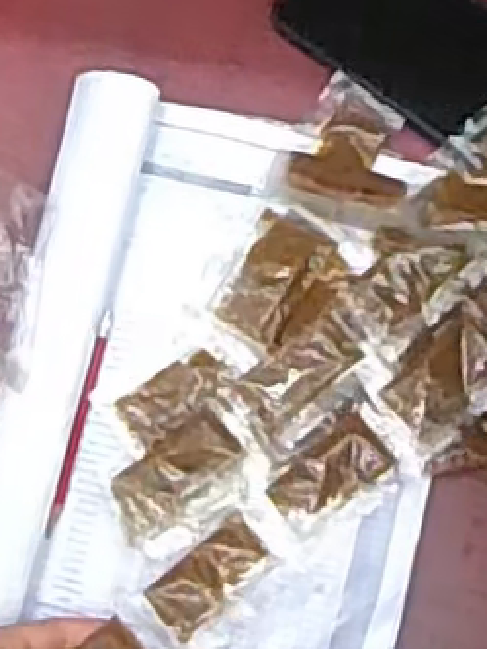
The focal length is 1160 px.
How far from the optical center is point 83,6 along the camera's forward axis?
0.65 m

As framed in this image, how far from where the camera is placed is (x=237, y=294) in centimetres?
58.7

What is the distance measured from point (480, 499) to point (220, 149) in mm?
226

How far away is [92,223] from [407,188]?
163 millimetres

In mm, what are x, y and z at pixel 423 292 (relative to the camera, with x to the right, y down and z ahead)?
(92, -16, 600)

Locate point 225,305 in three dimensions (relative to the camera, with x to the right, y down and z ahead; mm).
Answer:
(-9, -9, 590)

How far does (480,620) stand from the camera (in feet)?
1.93

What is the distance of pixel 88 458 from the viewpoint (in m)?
0.59

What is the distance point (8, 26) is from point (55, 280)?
16.2cm

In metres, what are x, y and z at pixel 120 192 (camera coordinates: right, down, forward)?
(-0.063, -0.066, 0.590)

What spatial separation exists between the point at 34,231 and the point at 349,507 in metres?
0.21

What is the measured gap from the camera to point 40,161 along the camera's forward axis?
0.62m

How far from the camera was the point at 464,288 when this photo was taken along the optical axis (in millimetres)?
600

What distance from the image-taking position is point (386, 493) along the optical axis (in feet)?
1.91

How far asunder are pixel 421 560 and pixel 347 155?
214mm

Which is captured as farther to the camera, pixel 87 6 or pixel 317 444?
pixel 87 6

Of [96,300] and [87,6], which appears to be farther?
[87,6]

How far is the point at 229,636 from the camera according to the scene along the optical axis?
0.56 meters

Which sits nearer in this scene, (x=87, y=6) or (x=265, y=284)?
(x=265, y=284)

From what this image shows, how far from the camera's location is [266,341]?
0.59 metres

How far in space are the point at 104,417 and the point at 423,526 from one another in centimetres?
17.3
